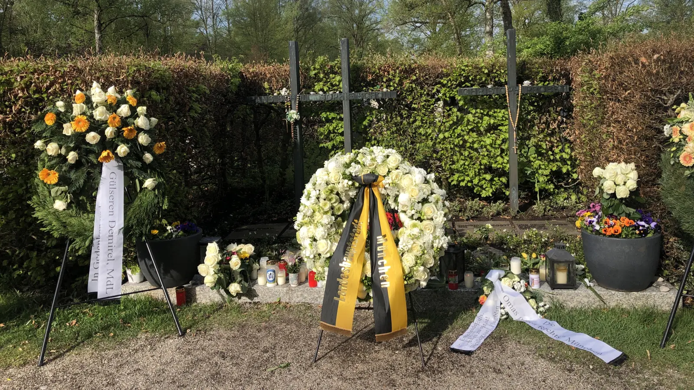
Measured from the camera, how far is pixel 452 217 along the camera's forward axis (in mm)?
5832

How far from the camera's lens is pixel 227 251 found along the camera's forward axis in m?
3.97

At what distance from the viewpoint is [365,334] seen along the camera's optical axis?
3.23 meters

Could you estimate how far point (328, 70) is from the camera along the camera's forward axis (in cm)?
604

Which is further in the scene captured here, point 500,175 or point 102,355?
point 500,175

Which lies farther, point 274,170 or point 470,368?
point 274,170

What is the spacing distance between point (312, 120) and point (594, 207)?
12.6 feet

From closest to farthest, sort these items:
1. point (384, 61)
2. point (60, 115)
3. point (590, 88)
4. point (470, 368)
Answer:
point (470, 368) < point (60, 115) < point (590, 88) < point (384, 61)

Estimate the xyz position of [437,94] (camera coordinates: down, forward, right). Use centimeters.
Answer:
(-127, 607, 114)

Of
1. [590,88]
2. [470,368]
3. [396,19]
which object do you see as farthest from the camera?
[396,19]

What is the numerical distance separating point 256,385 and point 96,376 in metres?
1.00

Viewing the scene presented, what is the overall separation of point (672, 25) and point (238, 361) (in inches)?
745

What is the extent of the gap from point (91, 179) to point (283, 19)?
23217mm

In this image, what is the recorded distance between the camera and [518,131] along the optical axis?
6.06 metres

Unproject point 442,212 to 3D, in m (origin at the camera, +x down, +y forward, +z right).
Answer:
(0.10, 2.92, 0.58)

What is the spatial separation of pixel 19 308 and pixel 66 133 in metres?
1.69

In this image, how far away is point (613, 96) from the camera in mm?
3725

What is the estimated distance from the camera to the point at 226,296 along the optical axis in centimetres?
379

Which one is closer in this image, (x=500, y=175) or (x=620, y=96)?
(x=620, y=96)

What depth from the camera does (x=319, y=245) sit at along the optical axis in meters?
2.96

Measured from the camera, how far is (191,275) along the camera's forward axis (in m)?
3.93

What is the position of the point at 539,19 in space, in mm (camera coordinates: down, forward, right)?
(-7906, 21594, 8667)

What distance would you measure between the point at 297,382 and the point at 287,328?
710 mm
